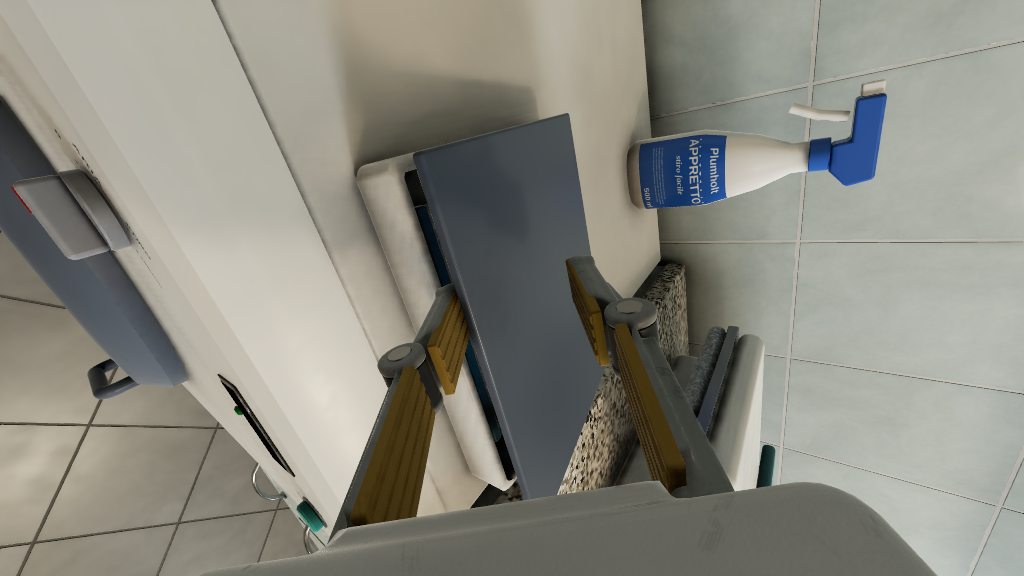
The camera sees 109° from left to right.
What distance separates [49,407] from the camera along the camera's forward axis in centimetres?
66.0

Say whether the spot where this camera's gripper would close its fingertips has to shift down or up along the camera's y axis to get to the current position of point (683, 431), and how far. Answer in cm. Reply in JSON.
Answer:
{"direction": "down", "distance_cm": 2.0}

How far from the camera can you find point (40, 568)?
2.183ft

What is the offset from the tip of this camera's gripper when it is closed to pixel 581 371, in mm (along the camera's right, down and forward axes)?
(55, 60, 134)

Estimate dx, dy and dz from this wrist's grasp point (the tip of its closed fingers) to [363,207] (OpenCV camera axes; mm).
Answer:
(-86, -54, 33)

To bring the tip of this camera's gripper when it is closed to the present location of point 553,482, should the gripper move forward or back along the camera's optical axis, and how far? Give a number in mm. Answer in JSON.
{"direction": "forward", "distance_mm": 81}

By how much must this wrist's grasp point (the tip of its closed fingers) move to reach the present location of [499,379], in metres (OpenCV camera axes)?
(-0.009, 0.039, 0.020)

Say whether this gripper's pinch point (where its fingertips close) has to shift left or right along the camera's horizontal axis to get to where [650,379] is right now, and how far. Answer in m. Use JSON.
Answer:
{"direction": "right", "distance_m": 0.032}

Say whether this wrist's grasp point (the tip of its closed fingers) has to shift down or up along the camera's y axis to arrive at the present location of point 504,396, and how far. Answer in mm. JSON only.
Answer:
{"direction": "down", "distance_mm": 49}

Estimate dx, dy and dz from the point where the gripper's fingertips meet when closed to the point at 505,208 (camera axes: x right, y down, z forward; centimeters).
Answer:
(-0.6, -5.2, 2.7)

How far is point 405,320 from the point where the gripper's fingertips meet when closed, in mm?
93

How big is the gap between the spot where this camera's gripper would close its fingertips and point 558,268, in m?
0.099

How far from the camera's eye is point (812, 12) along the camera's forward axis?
0.426 m

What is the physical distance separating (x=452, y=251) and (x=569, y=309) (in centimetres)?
14.5

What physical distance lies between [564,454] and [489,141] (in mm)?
221

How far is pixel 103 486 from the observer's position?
0.720 metres

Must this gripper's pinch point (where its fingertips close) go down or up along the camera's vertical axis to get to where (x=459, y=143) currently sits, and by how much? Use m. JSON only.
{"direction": "up", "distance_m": 0.074}

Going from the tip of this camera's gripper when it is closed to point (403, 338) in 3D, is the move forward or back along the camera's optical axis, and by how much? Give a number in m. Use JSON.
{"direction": "forward", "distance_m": 0.059}

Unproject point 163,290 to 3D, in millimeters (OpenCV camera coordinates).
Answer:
(-198, 1, 209)

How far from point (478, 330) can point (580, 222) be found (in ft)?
0.549
